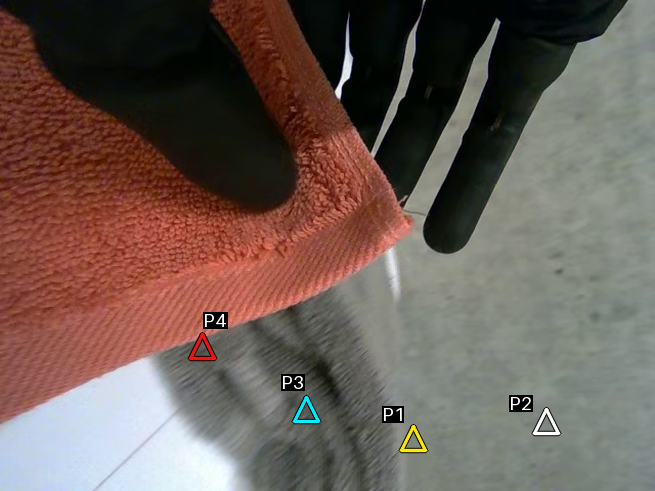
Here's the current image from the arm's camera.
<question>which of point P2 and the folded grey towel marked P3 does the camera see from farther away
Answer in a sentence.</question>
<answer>Comparing the folded grey towel marked P3 and point P2, the more distant object is point P2.</answer>
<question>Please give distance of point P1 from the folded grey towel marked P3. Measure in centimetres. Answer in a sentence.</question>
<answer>The segment joining point P1 and the folded grey towel marked P3 has a length of 59.2 centimetres.</answer>
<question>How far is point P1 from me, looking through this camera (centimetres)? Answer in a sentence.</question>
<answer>The distance between the lens and point P1 is 67.2 centimetres.</answer>
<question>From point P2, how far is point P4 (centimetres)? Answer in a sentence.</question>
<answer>The vector from point P2 to point P4 has a length of 60.0 centimetres.</answer>
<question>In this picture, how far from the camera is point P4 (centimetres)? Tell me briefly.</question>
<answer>The camera depth at point P4 is 16.4 centimetres.</answer>
